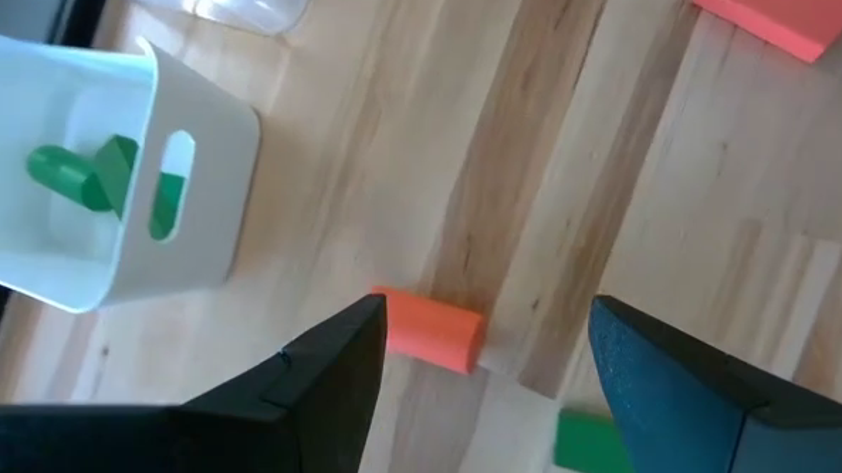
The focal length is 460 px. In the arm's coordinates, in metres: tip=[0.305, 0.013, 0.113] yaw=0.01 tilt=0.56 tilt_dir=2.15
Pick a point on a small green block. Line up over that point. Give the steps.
Small green block: pixel (588, 452)
Spot straight below the gripper: (557, 304)
Gap right in the image ≈ 0.014 m
Gap up in the image ≈ -0.066 m
Image right, in the arm's axes = (cos(yaw), sin(yaw)) = (cos(0.01), sin(0.01)) = (1.000, 0.010)
Image up, in the arm's axes = (-sin(yaw), cos(yaw)) = (-0.010, 1.000)
Move = gap right × image right + gap up × image up = 0.014 × (1.000, 0.010) + (-0.066) × (-0.010, 1.000) = (0.015, -0.066) m
Target = tip + move = (0.305, 0.013) + (0.015, -0.066) = (0.320, -0.053) m
Length of the move = √(0.015² + (-0.066)²) = 0.068 m
Lined up before the move (within 0.02 m)? 0.068 ≥ 0.02, so no
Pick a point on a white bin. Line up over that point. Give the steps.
White bin: pixel (84, 260)
Spot straight below the gripper: (557, 304)
Gap right in the image ≈ -0.329 m
Gap up in the image ≈ 0.027 m
Image right, in the arm's axes = (cos(yaw), sin(yaw)) = (cos(0.01), sin(0.01)) = (1.000, 0.010)
Image up, in the arm's axes = (-sin(yaw), cos(yaw)) = (-0.010, 1.000)
Move = gap right × image right + gap up × image up = -0.329 × (1.000, 0.010) + 0.027 × (-0.010, 1.000) = (-0.329, 0.024) m
Target = tip + move = (0.305, 0.013) + (-0.329, 0.024) = (-0.024, 0.037) m
Length of the move = √((-0.329)² + 0.024²) = 0.330 m
Lined up before the move (within 0.02 m)? 0.330 ≥ 0.02, so no
